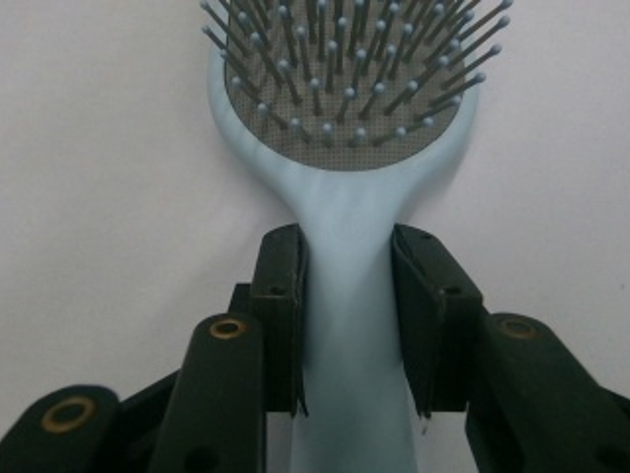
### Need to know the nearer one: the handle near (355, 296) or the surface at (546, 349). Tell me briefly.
Going with the surface at (546, 349).

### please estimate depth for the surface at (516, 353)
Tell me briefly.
6 cm or so.

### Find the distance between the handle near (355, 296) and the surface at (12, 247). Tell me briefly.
I get 9 cm.

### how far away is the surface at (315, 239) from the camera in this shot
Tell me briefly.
About 9 cm from the camera.

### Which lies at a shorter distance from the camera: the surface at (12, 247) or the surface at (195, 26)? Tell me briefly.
The closer one is the surface at (12, 247).

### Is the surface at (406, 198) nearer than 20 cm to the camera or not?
Yes.

